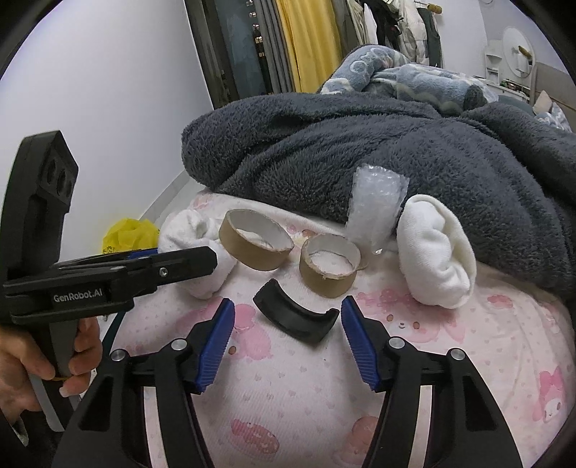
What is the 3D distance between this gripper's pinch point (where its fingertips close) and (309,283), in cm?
2.9

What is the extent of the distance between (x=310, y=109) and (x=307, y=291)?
21.0 cm

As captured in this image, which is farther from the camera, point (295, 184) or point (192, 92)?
point (192, 92)

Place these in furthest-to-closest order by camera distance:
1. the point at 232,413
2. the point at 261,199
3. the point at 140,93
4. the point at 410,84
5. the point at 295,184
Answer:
1. the point at 140,93
2. the point at 410,84
3. the point at 261,199
4. the point at 295,184
5. the point at 232,413

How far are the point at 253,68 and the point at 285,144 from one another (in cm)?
229.8

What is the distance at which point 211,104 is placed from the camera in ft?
6.195

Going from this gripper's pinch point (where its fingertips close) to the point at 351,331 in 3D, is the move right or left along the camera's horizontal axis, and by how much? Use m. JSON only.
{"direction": "right", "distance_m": 0.029}

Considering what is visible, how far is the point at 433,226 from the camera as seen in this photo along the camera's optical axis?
0.341 feet

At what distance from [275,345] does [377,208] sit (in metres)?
0.113

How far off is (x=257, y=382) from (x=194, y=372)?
59mm

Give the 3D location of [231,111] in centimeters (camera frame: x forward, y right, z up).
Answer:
(23.2, -6.9, 16.2)

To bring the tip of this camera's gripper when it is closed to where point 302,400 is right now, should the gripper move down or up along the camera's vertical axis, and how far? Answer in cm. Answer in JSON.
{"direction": "down", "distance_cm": 4.8}

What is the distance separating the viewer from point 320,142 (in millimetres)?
201

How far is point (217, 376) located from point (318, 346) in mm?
64

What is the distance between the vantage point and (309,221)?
0.200 meters

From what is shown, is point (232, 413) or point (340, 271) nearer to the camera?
point (232, 413)

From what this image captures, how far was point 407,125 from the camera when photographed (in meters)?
0.184

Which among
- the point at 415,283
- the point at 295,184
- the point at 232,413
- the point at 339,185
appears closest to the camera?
the point at 232,413

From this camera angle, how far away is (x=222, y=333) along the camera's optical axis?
0.097m

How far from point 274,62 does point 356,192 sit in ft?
6.165

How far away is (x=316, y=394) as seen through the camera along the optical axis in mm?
99

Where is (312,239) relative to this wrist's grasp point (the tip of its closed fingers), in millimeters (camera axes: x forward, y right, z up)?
(47, 19, 39)

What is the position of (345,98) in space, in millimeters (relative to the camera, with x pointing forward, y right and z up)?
(277, 88, 219)

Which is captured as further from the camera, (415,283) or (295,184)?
(295,184)

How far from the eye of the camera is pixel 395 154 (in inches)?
6.45

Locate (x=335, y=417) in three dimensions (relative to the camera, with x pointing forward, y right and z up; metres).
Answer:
(0.088, 0.025, -0.091)

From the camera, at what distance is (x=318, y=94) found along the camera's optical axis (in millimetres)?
273
